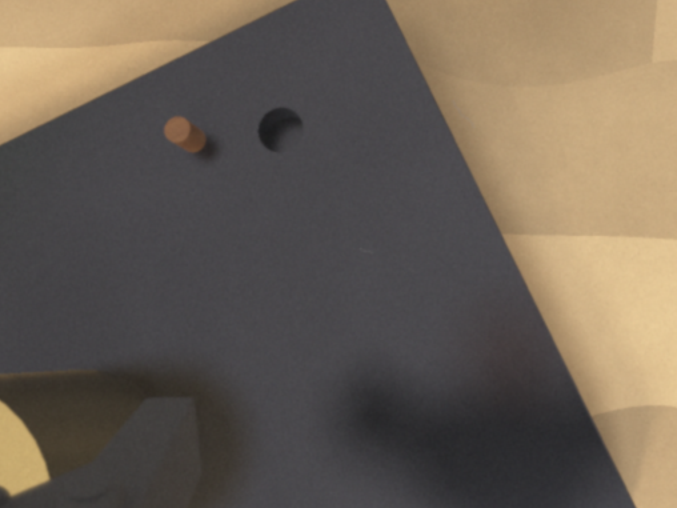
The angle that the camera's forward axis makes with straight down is 13°.
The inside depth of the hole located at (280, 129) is 10 mm.
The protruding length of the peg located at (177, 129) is 12 mm.
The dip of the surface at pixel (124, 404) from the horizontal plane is 90°.
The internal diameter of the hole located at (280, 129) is 13 mm.
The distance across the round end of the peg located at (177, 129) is 7 mm.
